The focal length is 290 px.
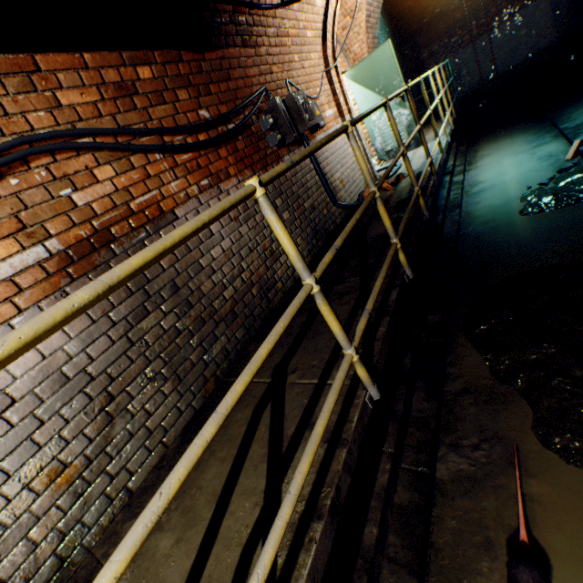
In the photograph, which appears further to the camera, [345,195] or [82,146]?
[345,195]

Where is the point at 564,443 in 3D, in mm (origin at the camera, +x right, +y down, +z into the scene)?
(1668, 927, 1782)

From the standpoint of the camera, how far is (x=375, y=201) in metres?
2.27

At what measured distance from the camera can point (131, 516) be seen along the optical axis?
1.75 m

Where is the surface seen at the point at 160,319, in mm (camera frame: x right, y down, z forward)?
(-1001, 213, 2232)

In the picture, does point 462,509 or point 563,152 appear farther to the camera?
point 563,152

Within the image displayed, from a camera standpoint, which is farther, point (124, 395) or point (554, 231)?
point (554, 231)

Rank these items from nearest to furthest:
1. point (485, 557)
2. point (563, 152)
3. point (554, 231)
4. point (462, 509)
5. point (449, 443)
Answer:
point (485, 557) → point (462, 509) → point (449, 443) → point (554, 231) → point (563, 152)

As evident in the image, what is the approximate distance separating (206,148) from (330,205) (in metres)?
2.29

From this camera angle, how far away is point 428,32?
10.3 m

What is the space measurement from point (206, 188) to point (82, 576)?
2.80 metres

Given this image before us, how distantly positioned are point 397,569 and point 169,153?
330cm

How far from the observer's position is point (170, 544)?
4.80ft

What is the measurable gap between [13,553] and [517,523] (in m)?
2.67

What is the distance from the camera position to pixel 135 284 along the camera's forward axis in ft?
6.98

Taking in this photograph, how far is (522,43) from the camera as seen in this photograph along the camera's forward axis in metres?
9.54

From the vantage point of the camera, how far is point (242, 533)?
1322 mm

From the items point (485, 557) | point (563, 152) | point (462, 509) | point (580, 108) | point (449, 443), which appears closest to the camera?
point (485, 557)

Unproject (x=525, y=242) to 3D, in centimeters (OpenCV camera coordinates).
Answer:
(286, -60, 357)

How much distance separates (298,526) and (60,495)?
1.39 m

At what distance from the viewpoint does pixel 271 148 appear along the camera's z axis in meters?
3.65

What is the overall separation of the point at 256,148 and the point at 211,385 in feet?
8.71

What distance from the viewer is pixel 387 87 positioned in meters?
6.19
